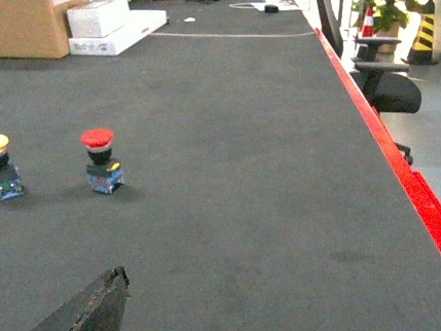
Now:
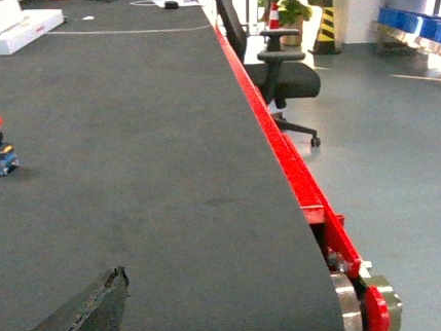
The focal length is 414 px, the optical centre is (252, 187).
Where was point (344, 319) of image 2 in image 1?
out of view
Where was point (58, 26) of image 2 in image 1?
[161, 27]
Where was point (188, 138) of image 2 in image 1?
[303, 165]
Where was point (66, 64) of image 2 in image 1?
[169, 68]
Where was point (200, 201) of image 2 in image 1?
[326, 253]
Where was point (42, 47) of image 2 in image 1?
[147, 49]
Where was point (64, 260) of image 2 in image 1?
[173, 315]
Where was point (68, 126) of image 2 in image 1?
[173, 140]
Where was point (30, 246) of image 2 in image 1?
[135, 290]
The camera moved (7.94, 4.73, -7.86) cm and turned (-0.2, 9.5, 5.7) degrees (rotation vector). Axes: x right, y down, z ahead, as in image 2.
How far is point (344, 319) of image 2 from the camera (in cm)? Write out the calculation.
In image 1: out of view, so can't triangulate
Estimated depth ≈ 40.6 cm
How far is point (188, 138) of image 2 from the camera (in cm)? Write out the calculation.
In image 1: (303, 165)
Lens distortion: small
Without the rotation = (303, 165) rotated by (0.2, -9.5, -5.7) degrees = (232, 162)
Disparity in x = 232 − 188 = 44 px
Pixels from centre = 232 − 252 = -20 px
Depth = (focal length × move right − pixels from centre × move ahead) / disparity = (414 × 7.94 − (-20) × (-7.86)) / 44 = (3287.16 − 157.2) / 44 = 3129.96 / 44 = 71.1 cm
